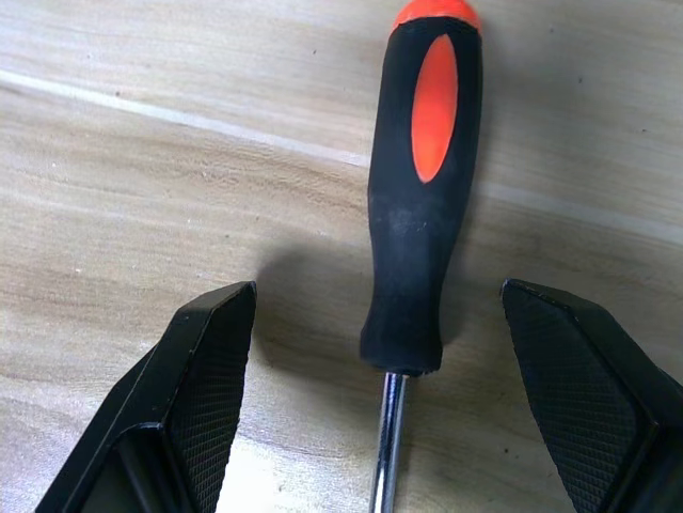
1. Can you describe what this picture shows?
A screwdriver with a black and orange handle lies on a light wood-look surface between two black gripper fingers.
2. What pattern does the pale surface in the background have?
Wood grain
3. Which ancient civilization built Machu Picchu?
The Inca
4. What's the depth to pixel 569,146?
11.4 cm
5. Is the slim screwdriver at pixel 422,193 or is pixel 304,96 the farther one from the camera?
Pixel 304,96
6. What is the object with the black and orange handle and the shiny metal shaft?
It is a screwdriver.
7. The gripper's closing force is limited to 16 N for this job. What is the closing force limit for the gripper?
The closing force limit is 16 N.
